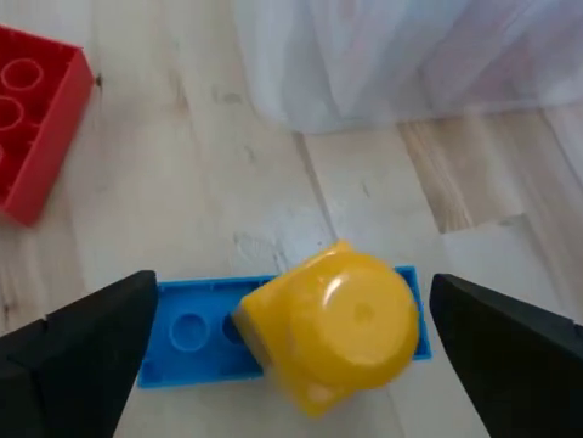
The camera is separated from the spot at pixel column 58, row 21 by 16 cm.
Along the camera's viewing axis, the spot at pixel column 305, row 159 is 17 cm out.
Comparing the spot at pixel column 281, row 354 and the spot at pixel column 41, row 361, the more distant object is the spot at pixel column 281, row 354.
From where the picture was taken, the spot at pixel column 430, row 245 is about 17 cm away.
